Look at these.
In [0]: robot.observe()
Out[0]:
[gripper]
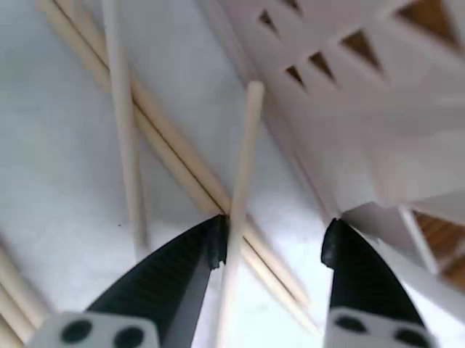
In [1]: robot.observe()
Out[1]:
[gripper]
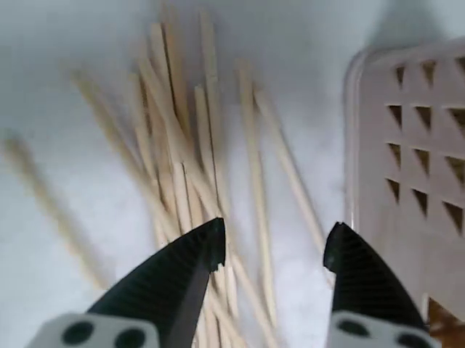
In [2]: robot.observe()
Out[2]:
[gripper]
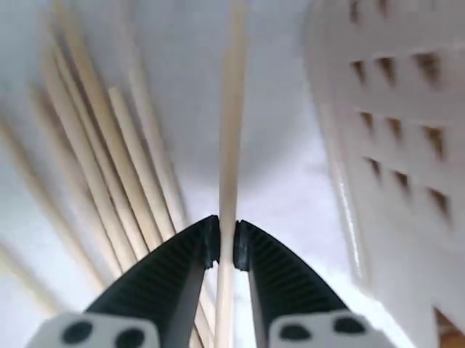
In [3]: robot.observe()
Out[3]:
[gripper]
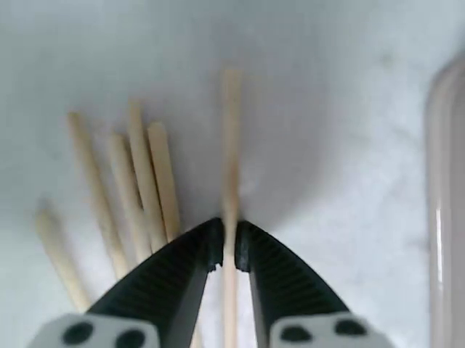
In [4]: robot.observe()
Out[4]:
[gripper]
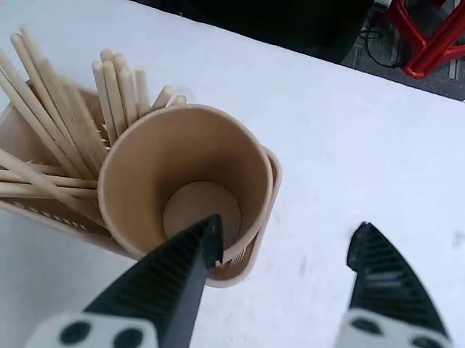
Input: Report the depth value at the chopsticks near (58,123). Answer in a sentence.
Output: I'd say 7.2 inches.
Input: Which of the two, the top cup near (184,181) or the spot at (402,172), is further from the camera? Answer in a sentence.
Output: The spot at (402,172) sits farther back.
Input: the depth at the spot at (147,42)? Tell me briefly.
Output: 14.2 inches, roughly.
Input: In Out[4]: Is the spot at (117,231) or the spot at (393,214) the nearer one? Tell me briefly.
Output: Closer: the spot at (117,231)
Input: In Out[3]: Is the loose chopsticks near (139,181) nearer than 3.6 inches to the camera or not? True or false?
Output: False.
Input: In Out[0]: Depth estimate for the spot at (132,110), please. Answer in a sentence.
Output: I'd say 4.4 inches.
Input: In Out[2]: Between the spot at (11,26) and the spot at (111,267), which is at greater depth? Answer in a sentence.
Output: The spot at (111,267) is more distant.
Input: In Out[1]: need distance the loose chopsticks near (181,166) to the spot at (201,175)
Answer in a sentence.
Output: My estimate is 0.4 inches.
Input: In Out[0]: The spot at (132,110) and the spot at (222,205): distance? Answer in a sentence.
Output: They're about 1.8 inches apart.
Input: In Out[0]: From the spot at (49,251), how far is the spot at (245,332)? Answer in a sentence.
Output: My estimate is 3.2 inches.
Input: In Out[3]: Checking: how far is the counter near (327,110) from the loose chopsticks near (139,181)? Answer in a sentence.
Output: I get 3.0 inches.
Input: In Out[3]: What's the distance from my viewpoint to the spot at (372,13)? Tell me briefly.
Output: Depth: 4.3 inches.
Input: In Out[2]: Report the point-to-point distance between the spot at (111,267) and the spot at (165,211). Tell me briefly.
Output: ~1.4 inches
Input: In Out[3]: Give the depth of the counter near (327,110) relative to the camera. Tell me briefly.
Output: Depth: 4.7 inches.
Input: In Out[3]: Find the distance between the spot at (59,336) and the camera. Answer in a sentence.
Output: It's 2.8 inches away.
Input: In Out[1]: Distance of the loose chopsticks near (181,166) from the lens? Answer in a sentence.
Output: I'd say 6.2 inches.
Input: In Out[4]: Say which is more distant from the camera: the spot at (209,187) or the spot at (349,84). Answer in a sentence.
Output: The spot at (349,84) is the farther one.
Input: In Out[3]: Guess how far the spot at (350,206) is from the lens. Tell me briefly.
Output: Depth: 5.1 inches.
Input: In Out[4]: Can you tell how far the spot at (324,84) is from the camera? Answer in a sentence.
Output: I'd estimate 14.3 inches.
